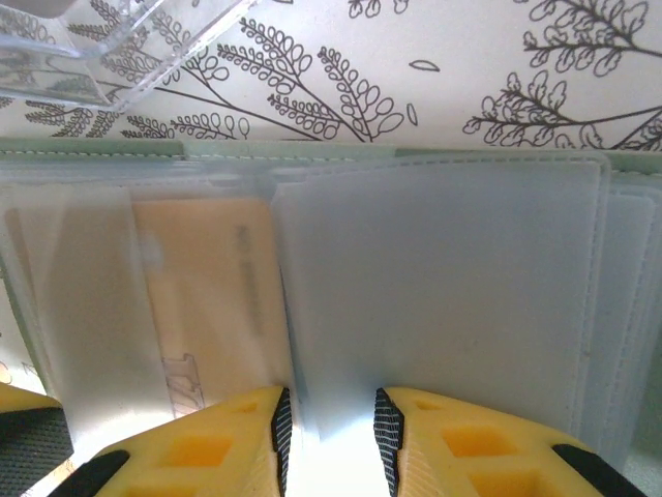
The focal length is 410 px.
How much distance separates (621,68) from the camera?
2.39 inches

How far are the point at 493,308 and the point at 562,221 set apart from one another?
0.065 ft

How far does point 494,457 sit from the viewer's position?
6.0 centimetres

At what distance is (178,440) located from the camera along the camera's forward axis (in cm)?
6.8

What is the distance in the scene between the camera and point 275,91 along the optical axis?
0.250 feet

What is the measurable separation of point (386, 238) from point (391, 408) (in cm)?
3.4

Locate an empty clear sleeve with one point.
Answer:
[445,290]

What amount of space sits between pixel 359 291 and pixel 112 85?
6.8 centimetres

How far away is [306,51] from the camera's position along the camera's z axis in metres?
0.072

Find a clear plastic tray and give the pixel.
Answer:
(93, 41)

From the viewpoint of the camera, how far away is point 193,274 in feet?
0.271

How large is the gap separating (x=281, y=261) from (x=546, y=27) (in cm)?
5.9

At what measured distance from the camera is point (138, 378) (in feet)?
0.318

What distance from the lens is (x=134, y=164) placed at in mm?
88

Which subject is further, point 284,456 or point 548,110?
point 284,456

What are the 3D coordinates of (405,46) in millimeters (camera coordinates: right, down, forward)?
(12, -34, 68)

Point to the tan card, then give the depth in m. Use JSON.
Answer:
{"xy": [207, 280], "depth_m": 0.083}

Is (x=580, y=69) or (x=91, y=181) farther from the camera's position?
(x=91, y=181)

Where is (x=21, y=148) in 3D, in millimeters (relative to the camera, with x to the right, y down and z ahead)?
(-77, -24, 98)
